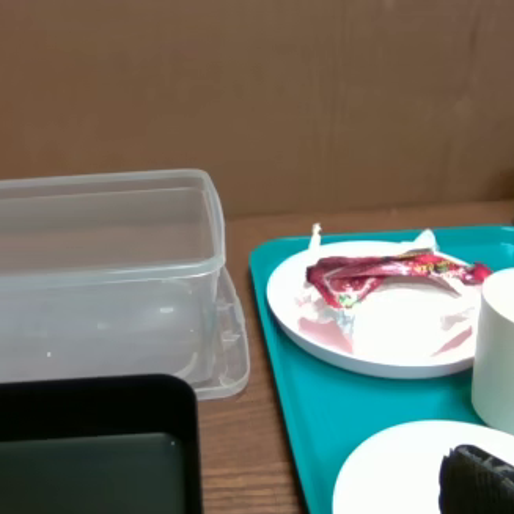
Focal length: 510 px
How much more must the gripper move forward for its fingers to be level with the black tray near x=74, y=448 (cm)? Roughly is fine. 17 centimeters
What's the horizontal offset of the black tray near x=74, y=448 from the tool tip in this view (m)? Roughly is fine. Left 0.08 meters
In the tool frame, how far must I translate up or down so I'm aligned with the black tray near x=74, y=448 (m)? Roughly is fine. Down 0.16 meters
